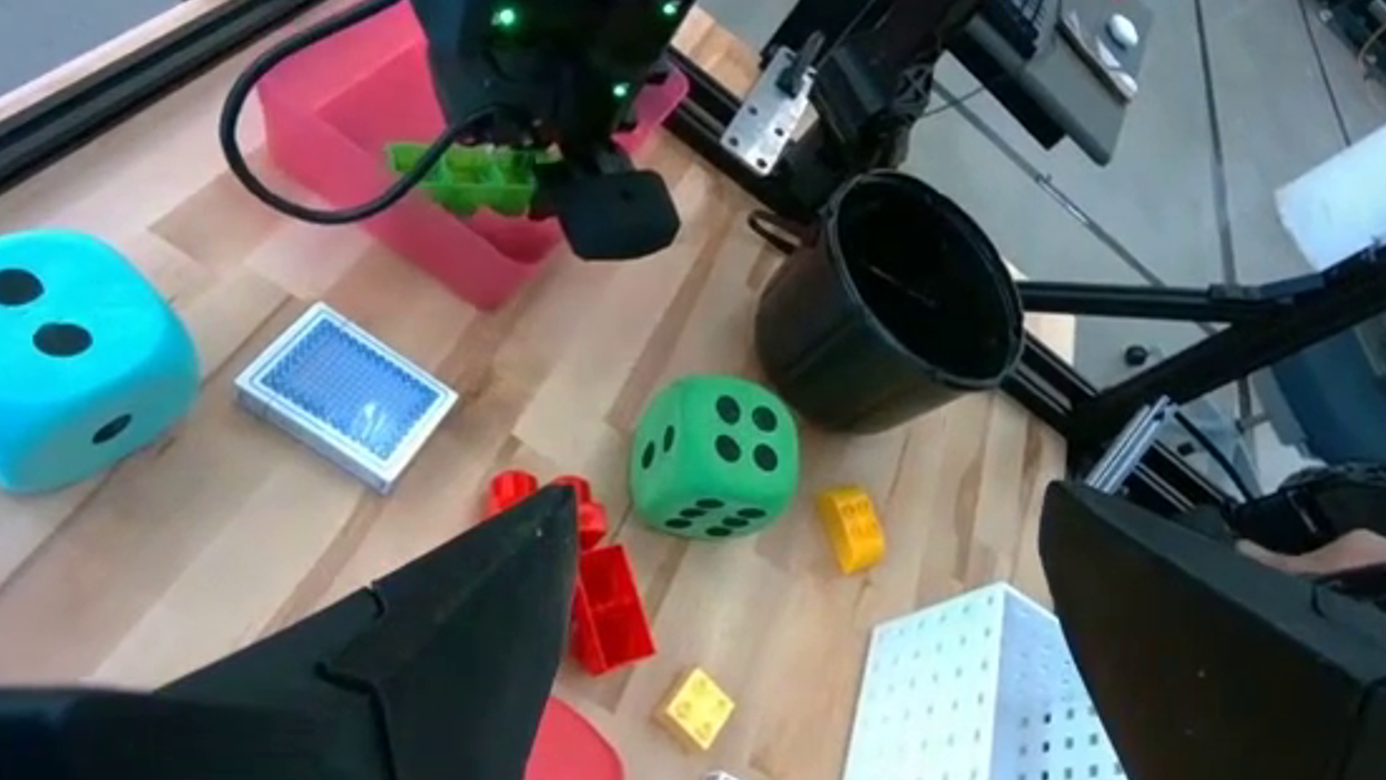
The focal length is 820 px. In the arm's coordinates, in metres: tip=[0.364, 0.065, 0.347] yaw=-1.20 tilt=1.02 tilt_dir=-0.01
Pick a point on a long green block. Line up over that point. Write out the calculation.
Long green block: pixel (471, 169)
Going straight down, the gripper lands at: (363, 776)
Error right in the picture ≈ -0.026 m (measured parallel to the ground, though from here the point appears right of the landing spot)
Error up in the picture ≈ 0.312 m
Picture right, in the arm's axes = (cos(yaw), sin(yaw)) = (cos(-1.20), sin(-1.20)) = (0.362, -0.932)
Picture up, in the arm's axes = (-sin(yaw), cos(yaw)) = (0.932, 0.362)
Move = error right × picture right + error up × picture up = -0.026 × (0.362, -0.932) + 0.312 × (0.932, 0.362) = (0.281, 0.137) m
Goal = tip + move = (0.364, 0.065) + (0.281, 0.137) = (0.645, 0.202) m
Distance to move = √(0.281² + 0.137²) = 0.313 m
Lined up already (within 0.02 m)? 0.313 ≥ 0.02, so no
